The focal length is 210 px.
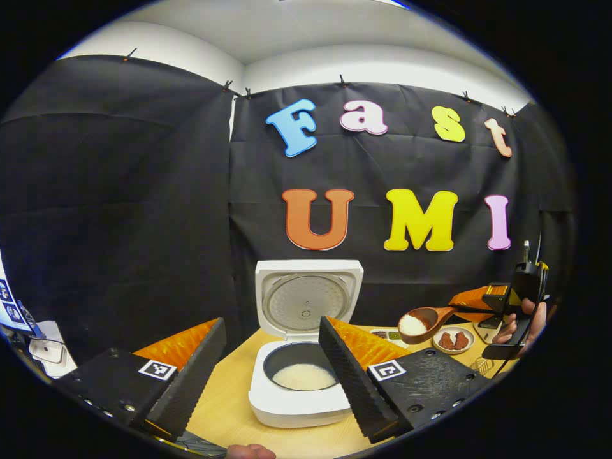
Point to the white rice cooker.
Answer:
(291, 398)

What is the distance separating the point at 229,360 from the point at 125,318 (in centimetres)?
41.0

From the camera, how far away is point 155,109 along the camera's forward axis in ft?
1.612

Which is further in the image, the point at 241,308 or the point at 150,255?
the point at 241,308

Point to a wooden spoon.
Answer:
[426, 317]

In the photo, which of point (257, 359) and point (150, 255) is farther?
point (150, 255)

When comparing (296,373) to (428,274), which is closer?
(296,373)

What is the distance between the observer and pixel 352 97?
77.6cm

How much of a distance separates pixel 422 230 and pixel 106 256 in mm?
1164

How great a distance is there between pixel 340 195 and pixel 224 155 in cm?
58.6

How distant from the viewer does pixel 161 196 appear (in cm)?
59.3

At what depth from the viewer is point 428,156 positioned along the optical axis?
2.315ft

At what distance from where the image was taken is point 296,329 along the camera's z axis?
0.444 meters

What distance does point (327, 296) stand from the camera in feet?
1.373

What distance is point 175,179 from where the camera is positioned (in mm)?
643

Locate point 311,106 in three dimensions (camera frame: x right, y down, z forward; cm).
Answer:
(4.8, -68.7, 83.0)

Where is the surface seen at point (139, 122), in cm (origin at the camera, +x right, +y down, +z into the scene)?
(-58.4, -45.5, 45.0)

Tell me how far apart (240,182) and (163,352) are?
3.051 feet

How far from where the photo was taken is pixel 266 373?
0.300m
